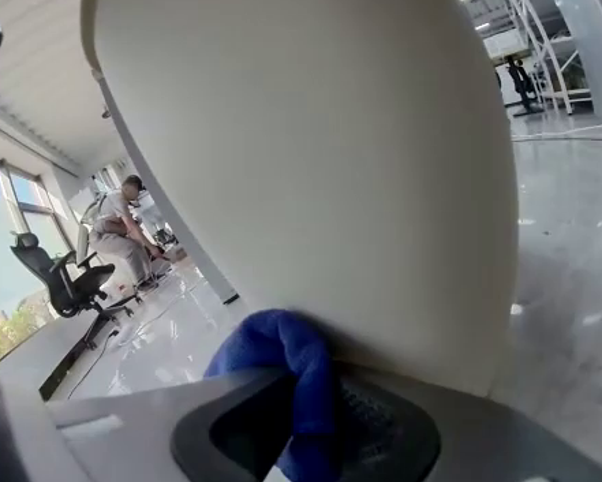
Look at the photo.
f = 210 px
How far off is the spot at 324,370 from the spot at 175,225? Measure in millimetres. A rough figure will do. approximately 515 millimeters
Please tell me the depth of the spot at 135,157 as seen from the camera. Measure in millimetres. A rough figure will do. approximately 423 millimeters
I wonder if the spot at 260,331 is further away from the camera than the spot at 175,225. nope
